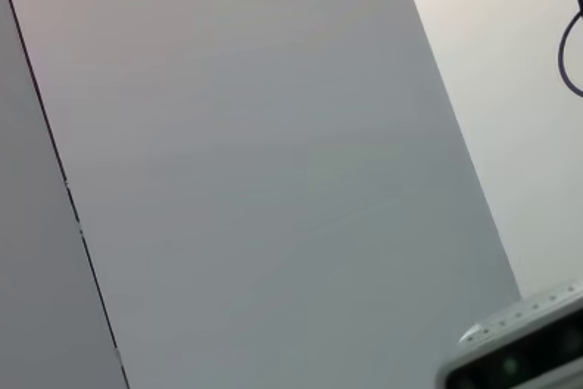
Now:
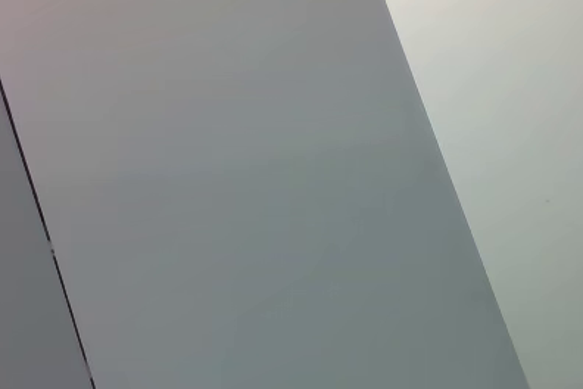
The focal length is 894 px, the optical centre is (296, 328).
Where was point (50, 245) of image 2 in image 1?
[79, 226]
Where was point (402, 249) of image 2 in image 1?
[426, 230]
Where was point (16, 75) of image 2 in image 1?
[45, 60]
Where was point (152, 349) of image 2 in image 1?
[178, 330]
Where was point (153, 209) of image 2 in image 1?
[179, 192]
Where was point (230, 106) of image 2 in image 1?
[255, 89]
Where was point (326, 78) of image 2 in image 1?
[350, 60]
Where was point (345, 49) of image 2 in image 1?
[369, 30]
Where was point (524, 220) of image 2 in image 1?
[551, 199]
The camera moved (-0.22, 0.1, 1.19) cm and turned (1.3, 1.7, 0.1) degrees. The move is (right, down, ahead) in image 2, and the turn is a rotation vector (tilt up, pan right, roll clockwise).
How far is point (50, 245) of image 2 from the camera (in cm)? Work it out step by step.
In image 1: (79, 226)
Lens distortion: small
With the camera's turn undone = (79, 226) rotated by (-1.3, -1.7, -0.1) degrees = (51, 246)
Parallax in x = 51 − 50 = 1 px, too small to triangulate
Estimated depth ≈ 86.8 cm
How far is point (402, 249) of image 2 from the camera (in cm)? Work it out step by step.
In image 1: (426, 230)
Lens distortion: small
With the camera's turn undone = (426, 230) rotated by (-1.3, -1.7, -0.1) degrees = (399, 251)
Parallax in x = 399 − 402 = -3 px, too small to triangulate
Estimated depth ≈ 94.7 cm
